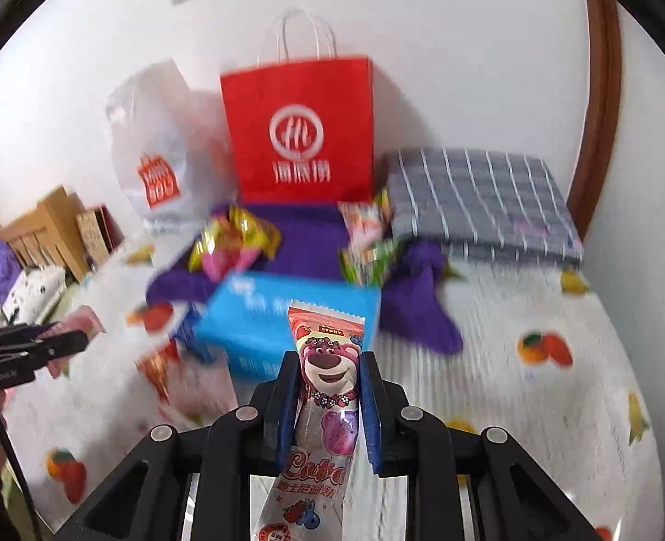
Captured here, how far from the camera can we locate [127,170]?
1.386ft

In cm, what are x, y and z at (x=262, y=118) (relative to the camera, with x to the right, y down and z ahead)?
(-10.5, -23.3, 38.0)

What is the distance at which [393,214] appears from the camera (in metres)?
0.383

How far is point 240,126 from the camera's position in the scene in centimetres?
39.2

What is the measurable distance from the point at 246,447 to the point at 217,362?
0.596ft

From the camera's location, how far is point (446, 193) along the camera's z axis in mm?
412

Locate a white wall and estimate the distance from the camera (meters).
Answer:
[461, 67], 0.364 meters

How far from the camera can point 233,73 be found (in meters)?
0.334

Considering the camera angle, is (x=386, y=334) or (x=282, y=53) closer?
(x=386, y=334)

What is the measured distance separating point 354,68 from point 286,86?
0.099 meters

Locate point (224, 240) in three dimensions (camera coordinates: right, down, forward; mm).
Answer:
(-140, -40, 349)

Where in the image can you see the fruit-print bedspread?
(530, 411)

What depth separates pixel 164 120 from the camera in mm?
351

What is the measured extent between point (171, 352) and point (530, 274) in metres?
0.469

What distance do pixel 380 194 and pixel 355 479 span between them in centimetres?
41.3

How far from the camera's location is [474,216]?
37.0cm

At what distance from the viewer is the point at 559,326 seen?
0.262 m

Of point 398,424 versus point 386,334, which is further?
point 386,334
